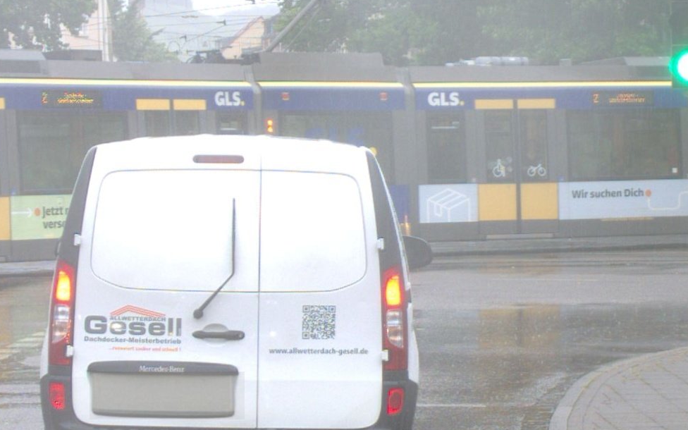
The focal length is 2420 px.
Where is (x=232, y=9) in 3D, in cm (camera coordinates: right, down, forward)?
(-49, -90, 1066)

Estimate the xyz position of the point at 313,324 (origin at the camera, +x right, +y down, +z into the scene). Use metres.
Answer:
(-0.14, 0.48, 10.70)

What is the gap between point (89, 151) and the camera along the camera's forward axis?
423 inches

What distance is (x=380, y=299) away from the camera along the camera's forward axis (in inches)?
423

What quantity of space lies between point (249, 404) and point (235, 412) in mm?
89

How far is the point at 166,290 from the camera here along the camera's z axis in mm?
10693

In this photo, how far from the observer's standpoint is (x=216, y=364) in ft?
35.1

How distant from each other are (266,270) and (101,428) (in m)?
1.01

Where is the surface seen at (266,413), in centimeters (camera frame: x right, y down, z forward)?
(-34, 87, 1068)

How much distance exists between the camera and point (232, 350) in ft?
35.2

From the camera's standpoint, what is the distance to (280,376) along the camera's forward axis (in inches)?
421

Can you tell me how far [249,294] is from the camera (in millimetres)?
10700

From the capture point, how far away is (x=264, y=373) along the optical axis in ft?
35.0

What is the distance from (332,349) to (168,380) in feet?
2.42

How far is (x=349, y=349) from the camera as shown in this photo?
35.2 ft
